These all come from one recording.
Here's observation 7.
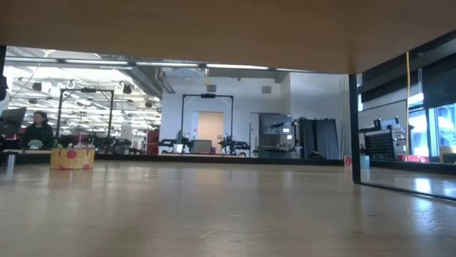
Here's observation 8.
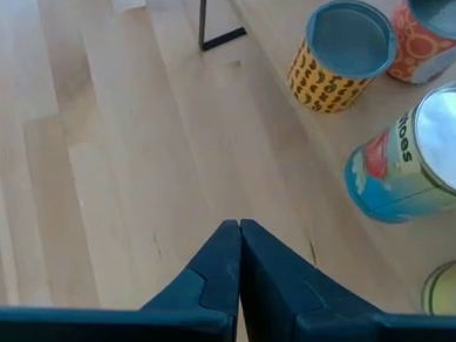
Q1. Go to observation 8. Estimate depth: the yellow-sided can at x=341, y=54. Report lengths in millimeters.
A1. 271

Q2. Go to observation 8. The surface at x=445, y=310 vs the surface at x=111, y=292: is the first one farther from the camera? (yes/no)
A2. No

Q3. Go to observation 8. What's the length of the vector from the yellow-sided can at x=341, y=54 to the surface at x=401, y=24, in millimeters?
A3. 63

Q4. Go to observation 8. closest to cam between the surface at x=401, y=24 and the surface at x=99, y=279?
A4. surface at x=401, y=24

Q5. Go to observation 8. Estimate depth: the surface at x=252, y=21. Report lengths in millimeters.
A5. 336

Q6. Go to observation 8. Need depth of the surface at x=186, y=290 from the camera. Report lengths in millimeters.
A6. 63

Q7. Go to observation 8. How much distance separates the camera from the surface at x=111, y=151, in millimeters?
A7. 444

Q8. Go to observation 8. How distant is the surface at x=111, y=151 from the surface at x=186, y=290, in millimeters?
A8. 406

